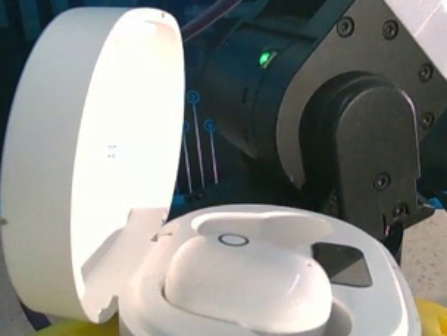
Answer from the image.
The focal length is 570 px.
Of the spot at pixel (334, 96) and the spot at pixel (33, 28), nearest the camera position is the spot at pixel (334, 96).
The range offset of the spot at pixel (6, 24) beyond the spot at pixel (248, 92) is 54.5 cm.
Between the spot at pixel (334, 96) and the spot at pixel (248, 92), the distance is 3.6 cm.
The front-to-back separation from the spot at pixel (334, 186) back to the spot at pixel (298, 3) is 2.8 cm.
The depth of the spot at pixel (248, 110) is 19.5 cm.
